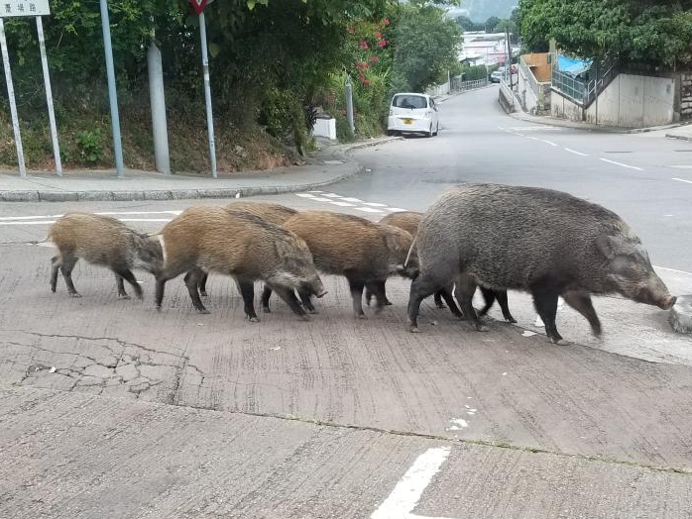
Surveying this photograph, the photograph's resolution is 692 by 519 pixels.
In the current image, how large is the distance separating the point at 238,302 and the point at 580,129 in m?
35.9

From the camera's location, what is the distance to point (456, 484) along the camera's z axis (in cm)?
397

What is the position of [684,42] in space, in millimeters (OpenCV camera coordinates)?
(13453, -8647, 33838)

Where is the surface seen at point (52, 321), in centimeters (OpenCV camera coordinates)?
(-230, 48, 666)

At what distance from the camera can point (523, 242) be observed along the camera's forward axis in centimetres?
639

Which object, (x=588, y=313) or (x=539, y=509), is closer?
(x=539, y=509)

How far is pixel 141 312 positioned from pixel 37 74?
35.0 feet

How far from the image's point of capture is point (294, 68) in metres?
19.1

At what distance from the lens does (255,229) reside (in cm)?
690

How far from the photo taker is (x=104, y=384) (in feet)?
17.4

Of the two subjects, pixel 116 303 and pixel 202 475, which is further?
pixel 116 303

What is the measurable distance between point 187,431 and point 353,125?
105 ft

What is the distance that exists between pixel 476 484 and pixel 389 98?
142 ft

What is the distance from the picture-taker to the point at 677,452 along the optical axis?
441cm

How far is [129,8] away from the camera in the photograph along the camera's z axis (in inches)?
595

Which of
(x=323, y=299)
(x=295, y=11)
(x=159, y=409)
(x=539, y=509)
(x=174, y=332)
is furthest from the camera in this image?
(x=295, y=11)

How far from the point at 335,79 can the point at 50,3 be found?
20.2 meters

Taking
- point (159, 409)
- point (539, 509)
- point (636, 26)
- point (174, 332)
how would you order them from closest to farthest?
1. point (539, 509)
2. point (159, 409)
3. point (174, 332)
4. point (636, 26)

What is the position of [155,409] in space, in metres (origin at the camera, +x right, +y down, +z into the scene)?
(-1.08, 0.85, 4.83)

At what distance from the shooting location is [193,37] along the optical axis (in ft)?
58.3

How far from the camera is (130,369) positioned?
5563mm

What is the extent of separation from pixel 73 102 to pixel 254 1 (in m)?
4.81

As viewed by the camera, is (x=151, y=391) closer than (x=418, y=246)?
Yes
